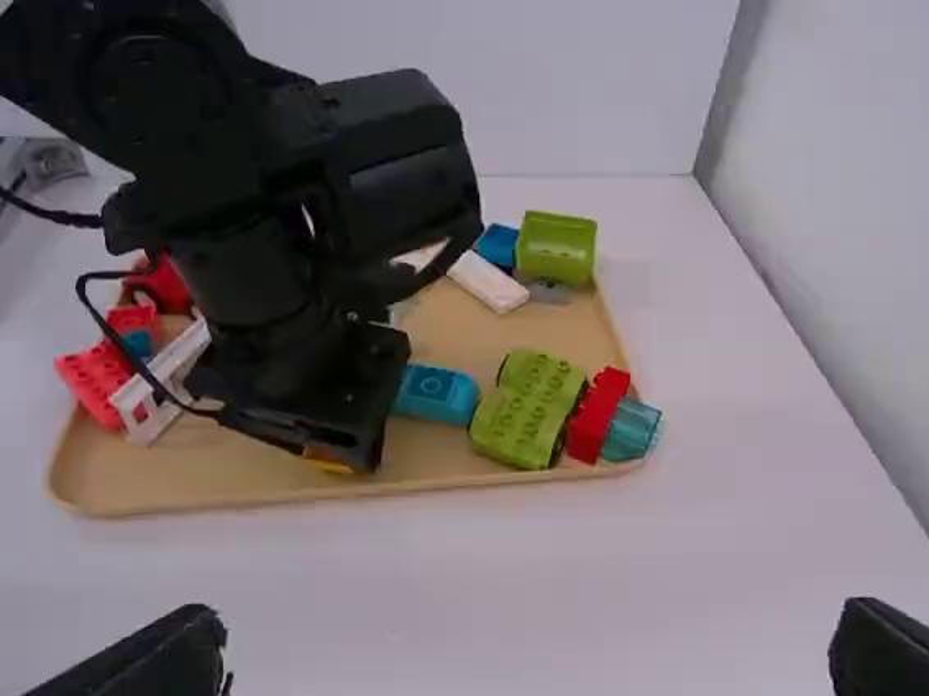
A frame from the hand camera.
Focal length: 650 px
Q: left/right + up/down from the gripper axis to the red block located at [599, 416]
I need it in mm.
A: 45mm right, 121mm down
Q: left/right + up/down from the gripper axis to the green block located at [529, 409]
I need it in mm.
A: 1mm left, 122mm down
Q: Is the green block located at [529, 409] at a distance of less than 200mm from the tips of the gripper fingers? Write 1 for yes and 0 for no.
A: 0
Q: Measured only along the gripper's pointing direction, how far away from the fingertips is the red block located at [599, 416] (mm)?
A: 307mm
